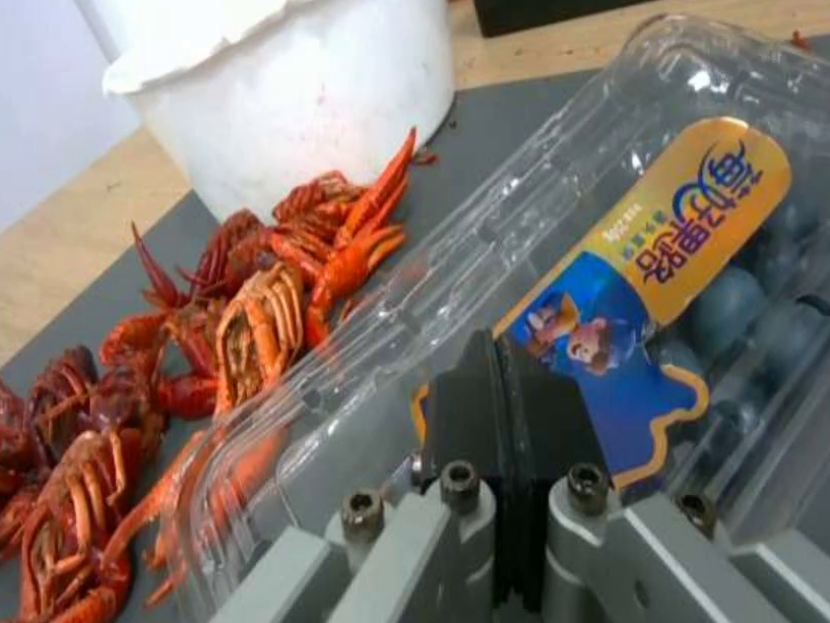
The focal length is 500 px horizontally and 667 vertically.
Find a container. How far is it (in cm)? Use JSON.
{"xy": [290, 79], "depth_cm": 24.8}
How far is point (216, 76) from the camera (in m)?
0.241
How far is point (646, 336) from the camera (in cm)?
13.5
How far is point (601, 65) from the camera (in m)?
0.309
